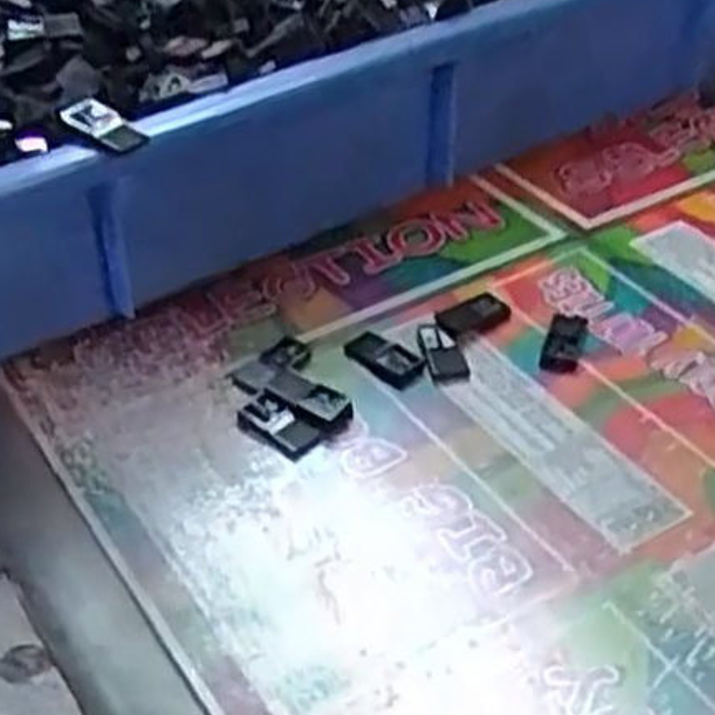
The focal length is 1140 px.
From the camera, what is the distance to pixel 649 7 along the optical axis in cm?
49.9

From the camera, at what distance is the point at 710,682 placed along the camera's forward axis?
11.81 inches

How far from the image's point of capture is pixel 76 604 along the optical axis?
32.1cm

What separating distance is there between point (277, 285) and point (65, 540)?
0.148 metres

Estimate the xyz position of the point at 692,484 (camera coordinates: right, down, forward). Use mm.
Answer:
(104, 40, 357)

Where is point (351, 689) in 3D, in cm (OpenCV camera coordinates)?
(-0.2, 8.7, 29.5)

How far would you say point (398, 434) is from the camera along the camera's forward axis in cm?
37.7

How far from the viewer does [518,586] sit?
12.84 inches

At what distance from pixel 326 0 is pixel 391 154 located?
0.074m

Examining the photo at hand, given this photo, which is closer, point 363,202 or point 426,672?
point 426,672

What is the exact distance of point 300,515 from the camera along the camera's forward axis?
1.135ft

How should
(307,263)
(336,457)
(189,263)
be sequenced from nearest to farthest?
1. (336,457)
2. (189,263)
3. (307,263)

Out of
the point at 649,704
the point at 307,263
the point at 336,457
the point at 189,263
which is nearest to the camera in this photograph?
the point at 649,704

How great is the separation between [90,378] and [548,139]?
23.1cm

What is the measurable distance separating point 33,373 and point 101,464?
0.188 feet

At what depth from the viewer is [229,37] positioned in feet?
1.487

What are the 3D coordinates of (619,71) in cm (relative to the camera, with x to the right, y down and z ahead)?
(11.5, -12.5, 50.9)

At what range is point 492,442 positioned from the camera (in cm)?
37.7

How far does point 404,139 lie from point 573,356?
0.336 feet

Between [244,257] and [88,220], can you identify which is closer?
[88,220]

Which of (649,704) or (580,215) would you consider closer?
(649,704)

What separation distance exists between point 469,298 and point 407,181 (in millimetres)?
54

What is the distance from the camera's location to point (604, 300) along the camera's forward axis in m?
0.433
